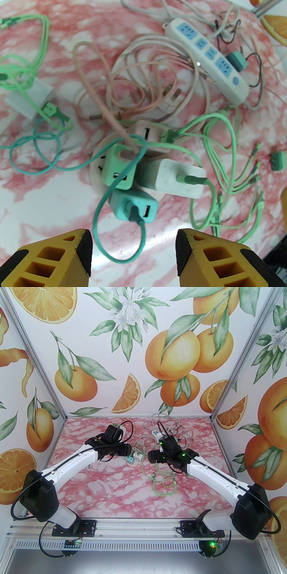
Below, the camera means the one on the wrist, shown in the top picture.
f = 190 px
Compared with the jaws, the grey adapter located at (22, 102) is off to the left.
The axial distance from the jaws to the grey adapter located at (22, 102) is 14.1 cm.
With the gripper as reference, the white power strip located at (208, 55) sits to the right.
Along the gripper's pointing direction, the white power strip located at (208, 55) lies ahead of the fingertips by 24.8 cm.
